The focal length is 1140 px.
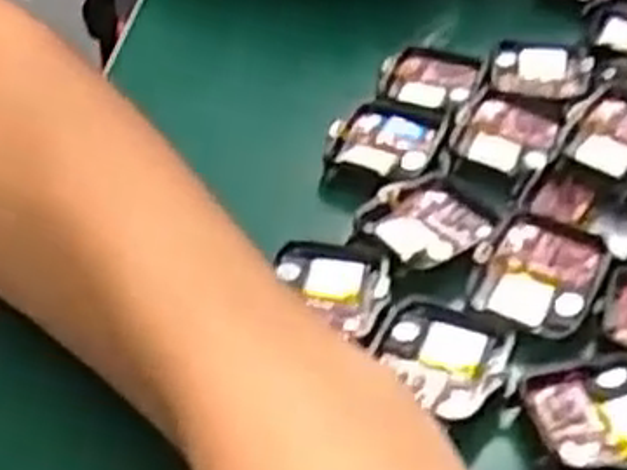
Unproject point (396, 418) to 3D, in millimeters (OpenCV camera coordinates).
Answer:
(18, 40, 249)

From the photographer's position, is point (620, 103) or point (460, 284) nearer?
point (460, 284)

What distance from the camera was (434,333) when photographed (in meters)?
0.334

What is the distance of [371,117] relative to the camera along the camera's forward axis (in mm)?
418

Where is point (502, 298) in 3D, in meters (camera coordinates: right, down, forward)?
(0.057, 0.019, 0.350)

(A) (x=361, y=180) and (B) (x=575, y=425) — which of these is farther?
(A) (x=361, y=180)

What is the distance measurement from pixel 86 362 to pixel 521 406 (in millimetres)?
120

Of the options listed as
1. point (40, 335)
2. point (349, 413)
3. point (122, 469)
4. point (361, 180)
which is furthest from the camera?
point (361, 180)

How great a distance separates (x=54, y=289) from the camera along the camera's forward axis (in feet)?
1.021

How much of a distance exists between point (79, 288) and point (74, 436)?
0.039 meters

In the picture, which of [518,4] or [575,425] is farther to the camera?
[518,4]

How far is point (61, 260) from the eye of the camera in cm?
30.3

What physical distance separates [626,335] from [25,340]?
0.175 m

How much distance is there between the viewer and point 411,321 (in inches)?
13.25

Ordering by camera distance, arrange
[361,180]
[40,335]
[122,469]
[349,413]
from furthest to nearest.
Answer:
[361,180]
[40,335]
[122,469]
[349,413]

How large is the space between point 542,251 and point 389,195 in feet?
0.177

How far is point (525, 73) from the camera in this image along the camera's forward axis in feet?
1.499

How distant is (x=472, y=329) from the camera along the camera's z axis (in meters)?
0.335

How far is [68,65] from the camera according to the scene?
0.355 m

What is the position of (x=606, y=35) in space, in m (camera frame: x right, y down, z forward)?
(0.121, -0.082, 0.472)

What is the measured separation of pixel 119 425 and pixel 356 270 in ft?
0.315

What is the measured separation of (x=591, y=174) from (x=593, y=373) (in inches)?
3.42

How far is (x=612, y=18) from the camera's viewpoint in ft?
1.582
